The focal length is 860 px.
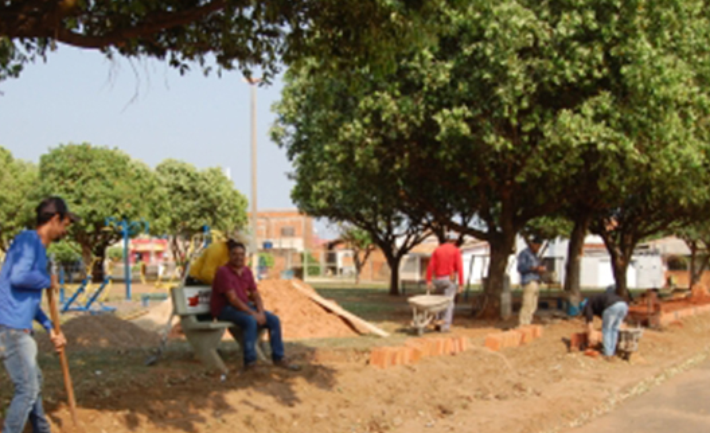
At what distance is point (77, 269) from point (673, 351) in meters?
43.8

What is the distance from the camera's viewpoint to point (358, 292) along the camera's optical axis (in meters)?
39.0

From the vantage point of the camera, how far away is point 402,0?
29.1 ft

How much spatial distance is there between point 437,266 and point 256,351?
264 inches

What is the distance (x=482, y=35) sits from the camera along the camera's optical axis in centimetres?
1484

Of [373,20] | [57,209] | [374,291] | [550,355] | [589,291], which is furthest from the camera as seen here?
[589,291]

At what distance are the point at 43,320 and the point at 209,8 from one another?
134 inches

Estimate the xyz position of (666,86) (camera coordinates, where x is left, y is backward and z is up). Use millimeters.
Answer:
(-5021, -14378, 2086)

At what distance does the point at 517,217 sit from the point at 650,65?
7.32 meters

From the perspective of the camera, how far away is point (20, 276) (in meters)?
5.48

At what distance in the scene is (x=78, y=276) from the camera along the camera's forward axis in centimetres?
5352

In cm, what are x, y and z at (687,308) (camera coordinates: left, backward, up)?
(-922, -2438, -258)

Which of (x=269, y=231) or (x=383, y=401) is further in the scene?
(x=269, y=231)

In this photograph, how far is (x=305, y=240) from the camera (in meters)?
74.7

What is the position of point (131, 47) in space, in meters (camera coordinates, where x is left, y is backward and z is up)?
(2.47, -9.40, 1.86)

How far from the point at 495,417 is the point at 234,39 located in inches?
192

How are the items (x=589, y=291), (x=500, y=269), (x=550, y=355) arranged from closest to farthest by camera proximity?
(x=550, y=355)
(x=500, y=269)
(x=589, y=291)

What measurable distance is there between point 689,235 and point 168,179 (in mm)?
27618

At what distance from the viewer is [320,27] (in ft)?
29.4

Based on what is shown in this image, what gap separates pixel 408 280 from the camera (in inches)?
2528

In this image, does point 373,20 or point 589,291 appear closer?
point 373,20

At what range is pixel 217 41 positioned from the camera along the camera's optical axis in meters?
9.38

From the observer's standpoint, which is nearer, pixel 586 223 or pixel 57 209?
pixel 57 209
